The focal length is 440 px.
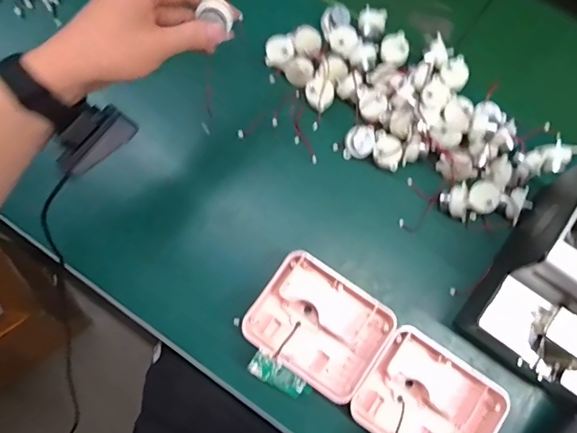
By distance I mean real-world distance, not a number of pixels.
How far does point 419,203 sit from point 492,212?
7.7 cm

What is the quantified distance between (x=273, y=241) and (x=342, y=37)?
0.821ft

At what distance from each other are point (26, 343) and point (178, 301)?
720mm

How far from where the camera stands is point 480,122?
45.0 centimetres

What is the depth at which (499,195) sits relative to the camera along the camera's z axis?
17.80 inches

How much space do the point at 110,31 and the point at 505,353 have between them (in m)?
0.422

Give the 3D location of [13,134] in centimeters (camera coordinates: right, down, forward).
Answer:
(-21.0, -6.3, 37.0)

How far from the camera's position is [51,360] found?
1110mm

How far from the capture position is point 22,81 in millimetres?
359

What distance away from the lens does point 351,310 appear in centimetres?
46.1

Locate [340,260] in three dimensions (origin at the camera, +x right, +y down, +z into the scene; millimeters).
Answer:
(59, 50, 493)

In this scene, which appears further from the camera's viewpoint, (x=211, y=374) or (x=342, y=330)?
(x=211, y=374)

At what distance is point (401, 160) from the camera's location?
0.481 metres

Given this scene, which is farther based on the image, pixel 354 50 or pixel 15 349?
pixel 15 349

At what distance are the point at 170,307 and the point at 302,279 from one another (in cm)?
19.2

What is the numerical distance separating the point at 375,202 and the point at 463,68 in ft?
0.610

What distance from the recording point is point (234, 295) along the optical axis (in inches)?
21.50

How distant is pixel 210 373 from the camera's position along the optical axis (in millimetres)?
560

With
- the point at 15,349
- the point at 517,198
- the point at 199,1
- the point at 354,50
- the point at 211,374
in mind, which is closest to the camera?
the point at 199,1

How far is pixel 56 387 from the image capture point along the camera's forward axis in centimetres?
111.4

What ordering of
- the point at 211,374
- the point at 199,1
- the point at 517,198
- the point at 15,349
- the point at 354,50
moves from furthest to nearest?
the point at 15,349
the point at 211,374
the point at 354,50
the point at 517,198
the point at 199,1

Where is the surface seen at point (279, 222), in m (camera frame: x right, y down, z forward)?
(-0.009, 0.007, 0.533)

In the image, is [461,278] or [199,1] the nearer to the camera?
[199,1]
